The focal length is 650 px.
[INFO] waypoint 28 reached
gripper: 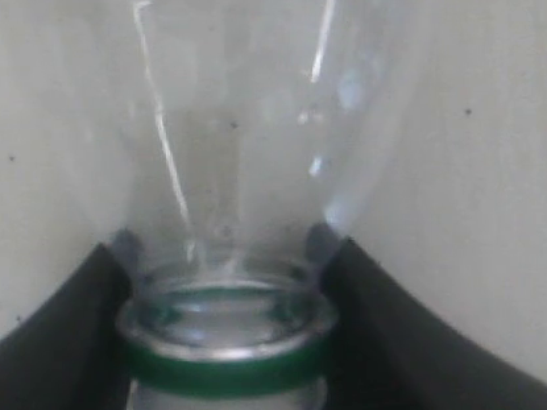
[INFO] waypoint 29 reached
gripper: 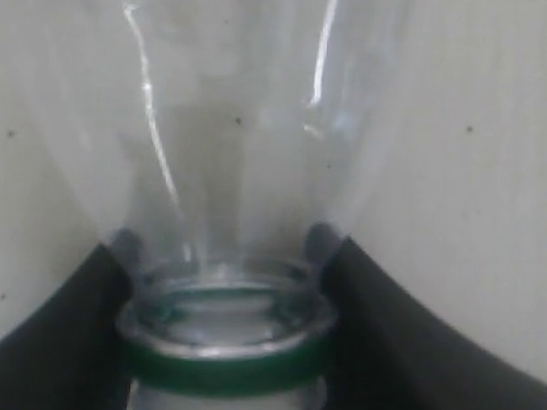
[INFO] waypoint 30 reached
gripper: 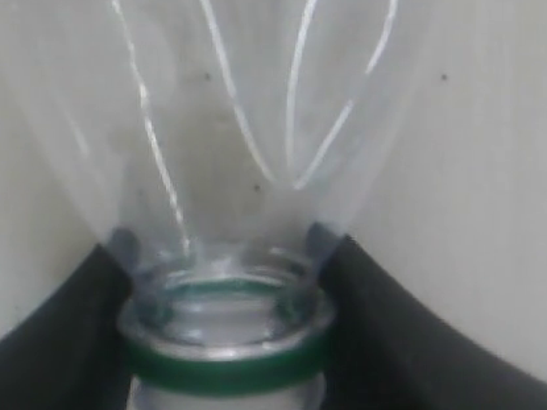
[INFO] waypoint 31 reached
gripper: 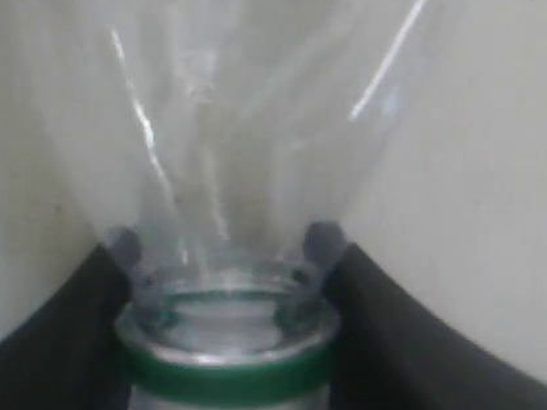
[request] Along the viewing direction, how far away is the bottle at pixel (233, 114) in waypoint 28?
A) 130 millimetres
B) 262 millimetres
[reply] A) 130 millimetres
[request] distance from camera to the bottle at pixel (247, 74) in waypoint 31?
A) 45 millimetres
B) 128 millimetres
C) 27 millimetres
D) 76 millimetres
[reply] B) 128 millimetres
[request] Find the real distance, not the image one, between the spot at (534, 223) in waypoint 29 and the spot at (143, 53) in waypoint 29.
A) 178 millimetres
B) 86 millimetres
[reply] B) 86 millimetres
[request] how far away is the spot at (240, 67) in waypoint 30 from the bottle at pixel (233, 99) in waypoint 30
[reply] 7 millimetres
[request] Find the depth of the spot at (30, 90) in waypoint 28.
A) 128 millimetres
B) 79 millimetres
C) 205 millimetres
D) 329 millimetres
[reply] A) 128 millimetres
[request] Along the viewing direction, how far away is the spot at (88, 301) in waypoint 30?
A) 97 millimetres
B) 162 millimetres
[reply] A) 97 millimetres
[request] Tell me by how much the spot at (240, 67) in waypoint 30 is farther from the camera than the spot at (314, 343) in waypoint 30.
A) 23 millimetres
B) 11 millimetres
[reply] A) 23 millimetres
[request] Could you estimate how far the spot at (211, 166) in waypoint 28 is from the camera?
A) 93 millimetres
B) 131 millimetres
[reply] B) 131 millimetres
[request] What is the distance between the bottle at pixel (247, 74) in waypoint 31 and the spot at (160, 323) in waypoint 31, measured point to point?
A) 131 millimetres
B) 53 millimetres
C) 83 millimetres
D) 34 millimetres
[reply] B) 53 millimetres
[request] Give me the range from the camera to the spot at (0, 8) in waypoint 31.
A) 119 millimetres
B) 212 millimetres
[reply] A) 119 millimetres
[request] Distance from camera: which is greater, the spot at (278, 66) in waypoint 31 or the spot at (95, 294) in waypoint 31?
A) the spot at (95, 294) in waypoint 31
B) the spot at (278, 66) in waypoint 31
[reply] B) the spot at (278, 66) in waypoint 31
